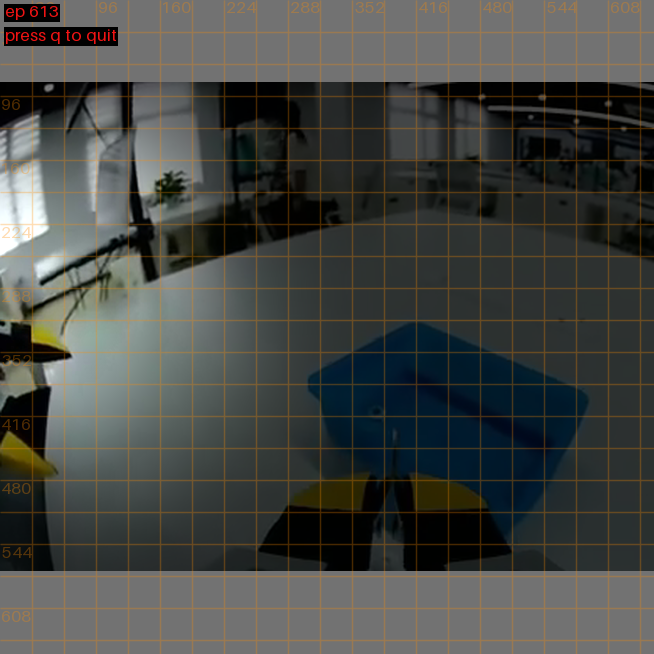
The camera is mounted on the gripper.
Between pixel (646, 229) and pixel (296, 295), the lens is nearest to pixel (296, 295).
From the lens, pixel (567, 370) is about 0.27 metres away.
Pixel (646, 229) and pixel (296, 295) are 4.10 metres apart.
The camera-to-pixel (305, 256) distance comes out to 0.68 metres.
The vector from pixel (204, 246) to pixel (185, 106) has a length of 2.29 metres.
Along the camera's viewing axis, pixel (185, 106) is 3.35 metres out.
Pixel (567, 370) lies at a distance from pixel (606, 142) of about 5.69 metres.
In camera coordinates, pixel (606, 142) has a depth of 3.13 metres.
